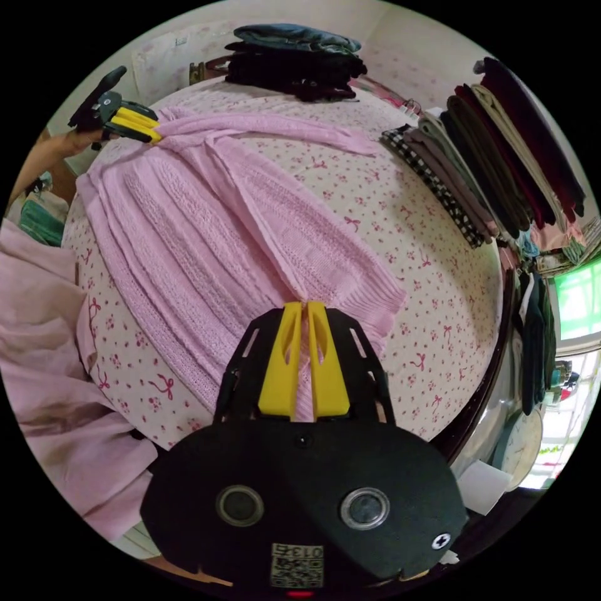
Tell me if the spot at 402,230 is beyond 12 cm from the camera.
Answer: yes
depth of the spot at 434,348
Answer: 24 cm
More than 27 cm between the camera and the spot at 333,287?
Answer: no
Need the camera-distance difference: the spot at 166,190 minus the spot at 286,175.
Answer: -5 cm
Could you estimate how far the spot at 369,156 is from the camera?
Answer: 28 cm
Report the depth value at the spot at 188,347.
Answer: 15 cm
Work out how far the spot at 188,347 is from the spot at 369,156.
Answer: 46 cm
